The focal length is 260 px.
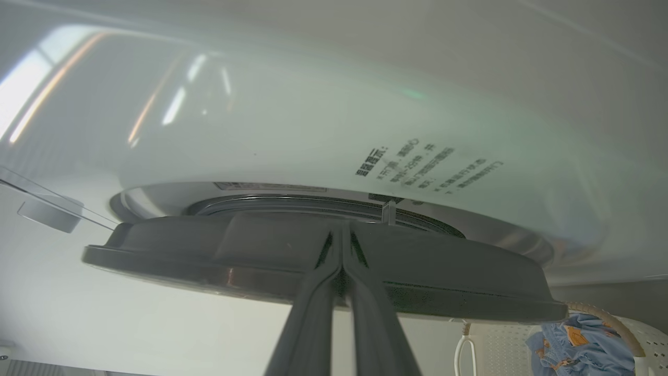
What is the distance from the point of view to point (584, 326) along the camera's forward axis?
36.6 centimetres

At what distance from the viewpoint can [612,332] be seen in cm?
31.5

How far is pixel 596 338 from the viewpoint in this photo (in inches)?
13.44
